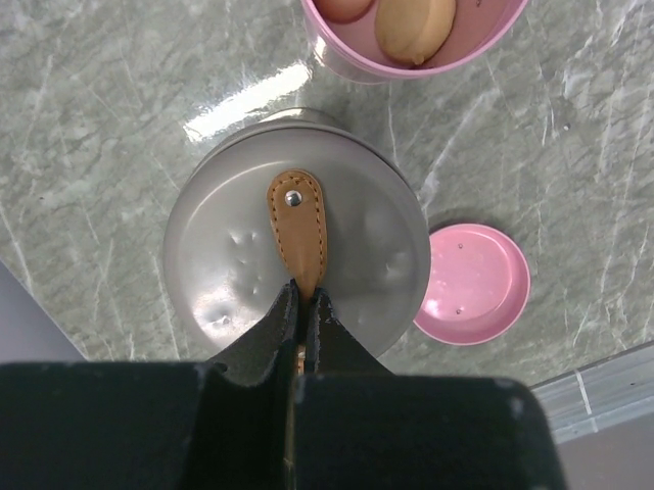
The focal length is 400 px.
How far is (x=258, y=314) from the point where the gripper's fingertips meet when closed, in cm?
2.3

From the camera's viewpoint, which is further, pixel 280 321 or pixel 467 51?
pixel 467 51

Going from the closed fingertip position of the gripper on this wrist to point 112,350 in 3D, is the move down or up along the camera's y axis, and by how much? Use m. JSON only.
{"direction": "down", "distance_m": 0.090}

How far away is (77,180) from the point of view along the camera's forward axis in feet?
1.147

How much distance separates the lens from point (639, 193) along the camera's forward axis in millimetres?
359

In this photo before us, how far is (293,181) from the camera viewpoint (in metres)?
0.136

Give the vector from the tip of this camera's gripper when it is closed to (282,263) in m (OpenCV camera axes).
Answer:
(-0.010, -0.012, 0.000)

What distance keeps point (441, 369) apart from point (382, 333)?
29.6 cm

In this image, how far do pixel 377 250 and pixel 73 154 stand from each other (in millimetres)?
315

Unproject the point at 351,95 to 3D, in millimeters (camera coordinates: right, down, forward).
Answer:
(21, -125, 327)

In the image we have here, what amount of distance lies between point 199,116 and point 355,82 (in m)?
0.131

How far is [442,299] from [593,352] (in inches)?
7.41

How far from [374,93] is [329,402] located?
1.076 feet

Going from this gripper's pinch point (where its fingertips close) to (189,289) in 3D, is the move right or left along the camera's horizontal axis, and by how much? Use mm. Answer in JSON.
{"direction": "left", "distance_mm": 46}

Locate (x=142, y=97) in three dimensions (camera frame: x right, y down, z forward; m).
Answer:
(-0.150, -0.123, 0.326)

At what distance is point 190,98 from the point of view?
327mm

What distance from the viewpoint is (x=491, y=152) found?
1.131 feet

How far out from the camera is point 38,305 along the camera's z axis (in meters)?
0.397

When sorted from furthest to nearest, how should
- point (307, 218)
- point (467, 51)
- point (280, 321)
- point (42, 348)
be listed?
point (42, 348), point (467, 51), point (307, 218), point (280, 321)

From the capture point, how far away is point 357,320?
6.33 inches

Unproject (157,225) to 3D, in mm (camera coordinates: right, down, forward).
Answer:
(-154, -21, 365)

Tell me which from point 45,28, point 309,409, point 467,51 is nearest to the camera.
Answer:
point 309,409

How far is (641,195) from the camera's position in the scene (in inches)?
14.16

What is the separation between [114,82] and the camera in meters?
0.321

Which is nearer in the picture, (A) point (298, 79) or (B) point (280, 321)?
(B) point (280, 321)

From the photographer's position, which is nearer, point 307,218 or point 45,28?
point 307,218

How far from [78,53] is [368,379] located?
15.03 inches
